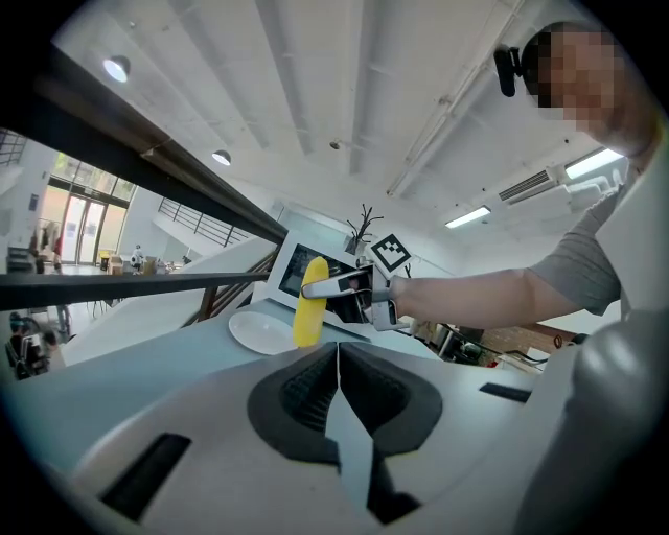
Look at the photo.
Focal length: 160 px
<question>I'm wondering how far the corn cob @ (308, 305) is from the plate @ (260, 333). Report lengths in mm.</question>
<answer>131 mm</answer>
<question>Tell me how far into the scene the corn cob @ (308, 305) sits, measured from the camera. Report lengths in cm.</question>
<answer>25.3 cm</answer>
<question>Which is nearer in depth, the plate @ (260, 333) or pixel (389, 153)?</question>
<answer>the plate @ (260, 333)</answer>
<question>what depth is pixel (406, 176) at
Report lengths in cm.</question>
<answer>291.2 cm</answer>
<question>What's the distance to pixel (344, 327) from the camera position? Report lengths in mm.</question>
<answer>497 mm</answer>
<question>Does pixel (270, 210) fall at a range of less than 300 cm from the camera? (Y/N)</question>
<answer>N</answer>
